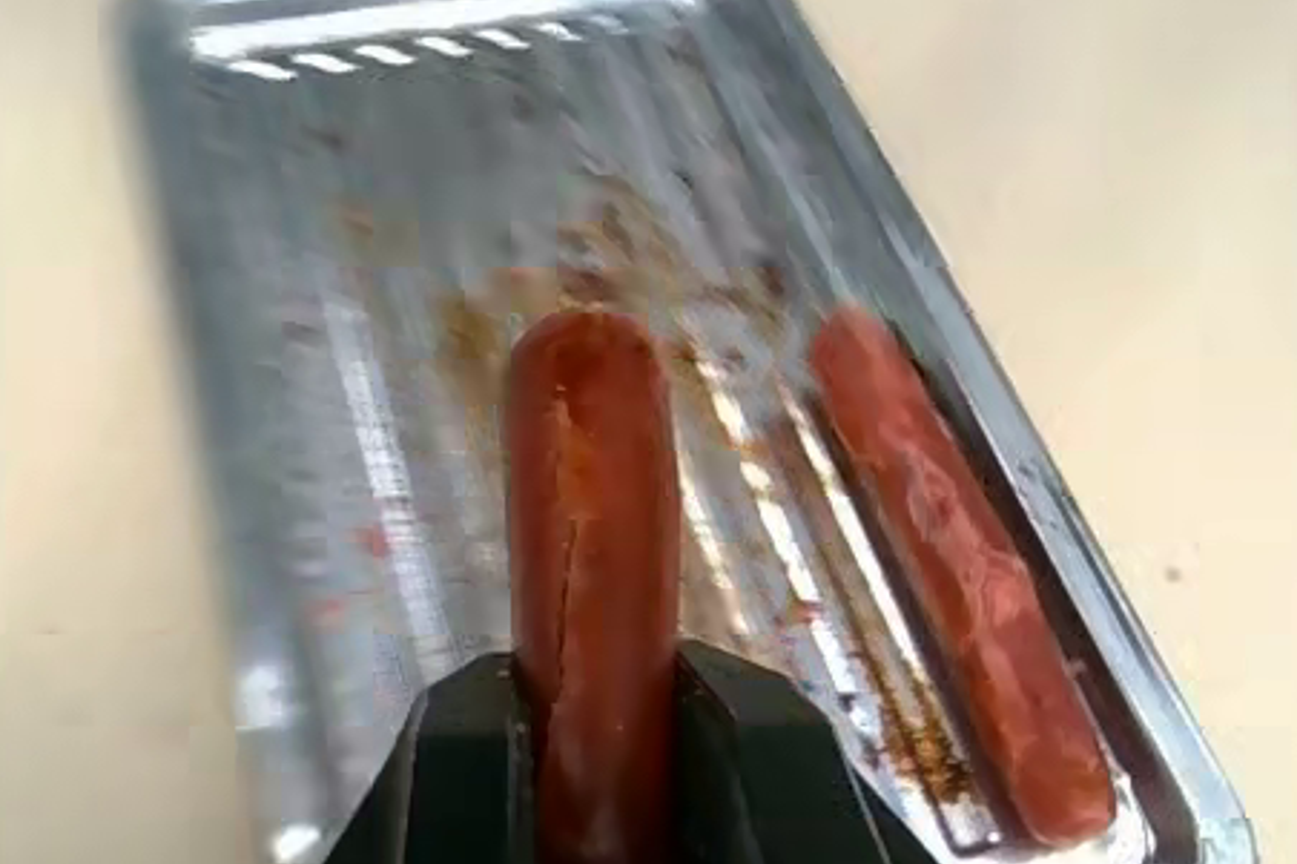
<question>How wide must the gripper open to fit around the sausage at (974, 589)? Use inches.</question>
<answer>Something like 0.6 in.</answer>
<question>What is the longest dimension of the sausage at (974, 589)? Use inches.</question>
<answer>Roughly 3.7 in at its longest.</answer>
